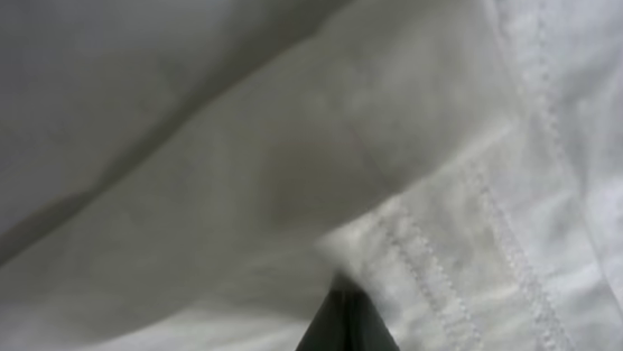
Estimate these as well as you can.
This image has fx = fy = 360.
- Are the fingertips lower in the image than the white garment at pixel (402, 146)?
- yes
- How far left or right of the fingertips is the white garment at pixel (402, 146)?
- right 1.2cm
